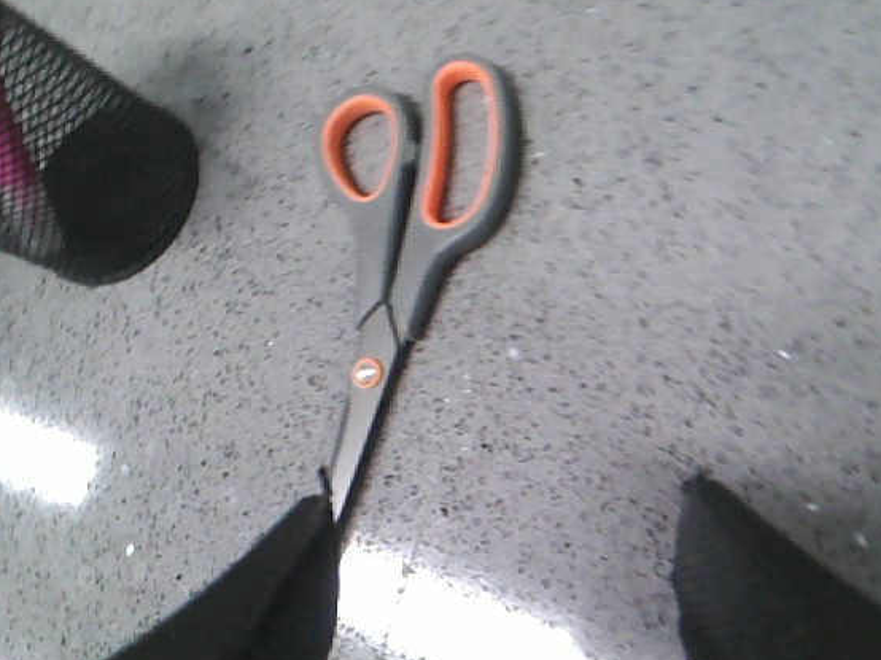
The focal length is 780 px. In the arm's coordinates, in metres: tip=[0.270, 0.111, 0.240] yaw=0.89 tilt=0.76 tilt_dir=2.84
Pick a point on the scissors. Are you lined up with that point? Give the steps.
Scissors: at (395, 271)
Spot straight below the gripper: (659, 571)
Gap right in the picture ≈ -0.079 m
Gap up in the picture ≈ 0.103 m
Picture right, in the arm's axes = (cos(yaw), sin(yaw)) = (cos(0.89), sin(0.89)) = (0.629, 0.777)
Picture up, in the arm's axes = (-sin(yaw), cos(yaw)) = (-0.777, 0.629)
Move = gap right × picture right + gap up × picture up = -0.079 × (0.629, 0.777) + 0.103 × (-0.777, 0.629) = (-0.130, 0.003) m
New position = tip + move = (0.270, 0.111) + (-0.130, 0.003) = (0.140, 0.114) m
Length of the move = √((-0.130)² + 0.003²) = 0.130 m
Lined up (within 0.02 m)? 0.130 ≥ 0.02, so no
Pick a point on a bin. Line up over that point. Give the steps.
Bin: at (91, 177)
Spot straight below the gripper: (659, 571)
Gap right in the picture ≈ -0.195 m
Gap up in the picture ≈ 0.151 m
Picture right, in the arm's axes = (cos(yaw), sin(yaw)) = (cos(0.89), sin(0.89)) = (0.629, 0.777)
Picture up, in the arm's axes = (-sin(yaw), cos(yaw)) = (-0.777, 0.629)
Move = gap right × picture right + gap up × picture up = -0.195 × (0.629, 0.777) + 0.151 × (-0.777, 0.629) = (-0.240, -0.057) m
New position = tip + move = (0.270, 0.111) + (-0.240, -0.057) = (0.030, 0.054) m
Length of the move = √((-0.240)² + (-0.057)²) = 0.247 m
Lined up before moving (within 0.02 m)? 0.247 ≥ 0.02, so no
